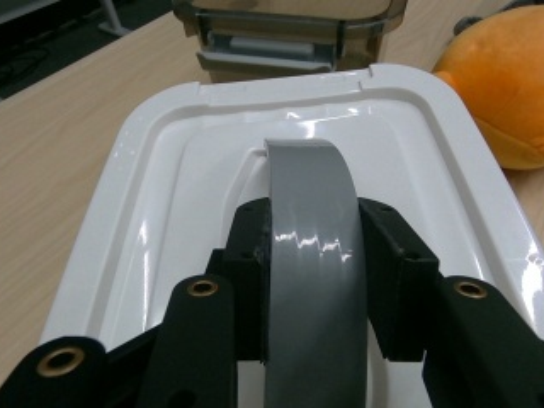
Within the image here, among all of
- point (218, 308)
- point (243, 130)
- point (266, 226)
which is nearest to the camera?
point (218, 308)

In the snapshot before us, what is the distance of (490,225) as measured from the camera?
6.01 inches

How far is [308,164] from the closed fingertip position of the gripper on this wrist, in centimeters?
2.0

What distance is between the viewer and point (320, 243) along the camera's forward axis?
9.0 centimetres

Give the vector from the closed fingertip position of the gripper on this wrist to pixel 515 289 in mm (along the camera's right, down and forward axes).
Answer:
(72, 22, 12)

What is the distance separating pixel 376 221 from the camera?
0.088m

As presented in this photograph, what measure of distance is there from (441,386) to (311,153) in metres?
0.076

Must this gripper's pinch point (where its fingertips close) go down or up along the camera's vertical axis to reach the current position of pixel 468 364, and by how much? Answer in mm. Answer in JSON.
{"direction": "down", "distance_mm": 18}

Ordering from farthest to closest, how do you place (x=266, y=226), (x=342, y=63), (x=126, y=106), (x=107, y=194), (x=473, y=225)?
(x=126, y=106)
(x=342, y=63)
(x=107, y=194)
(x=473, y=225)
(x=266, y=226)

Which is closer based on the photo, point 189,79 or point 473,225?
point 473,225

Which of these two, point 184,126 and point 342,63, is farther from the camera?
point 342,63

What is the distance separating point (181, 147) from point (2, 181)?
0.235 meters

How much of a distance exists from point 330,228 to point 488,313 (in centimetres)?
4.0

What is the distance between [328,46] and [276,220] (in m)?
0.181

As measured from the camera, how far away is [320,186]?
10.4cm

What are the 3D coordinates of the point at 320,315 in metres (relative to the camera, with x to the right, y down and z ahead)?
(0.011, 0.025, 0.084)

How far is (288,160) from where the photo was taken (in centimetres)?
11.7

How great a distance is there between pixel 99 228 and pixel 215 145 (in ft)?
0.248

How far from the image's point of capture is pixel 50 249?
289 mm

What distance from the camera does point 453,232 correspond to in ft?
0.539

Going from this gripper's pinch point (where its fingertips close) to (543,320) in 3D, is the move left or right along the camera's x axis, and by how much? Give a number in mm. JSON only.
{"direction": "right", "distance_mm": 73}

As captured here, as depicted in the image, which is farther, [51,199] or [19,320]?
[51,199]

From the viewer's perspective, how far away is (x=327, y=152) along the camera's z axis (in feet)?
0.410

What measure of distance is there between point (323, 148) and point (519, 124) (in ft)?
0.666

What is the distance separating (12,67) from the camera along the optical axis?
6.293ft

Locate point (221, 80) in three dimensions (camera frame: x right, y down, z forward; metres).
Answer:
(-0.037, -0.091, 0.272)

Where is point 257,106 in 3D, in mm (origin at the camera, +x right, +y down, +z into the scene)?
(-8, -57, 216)
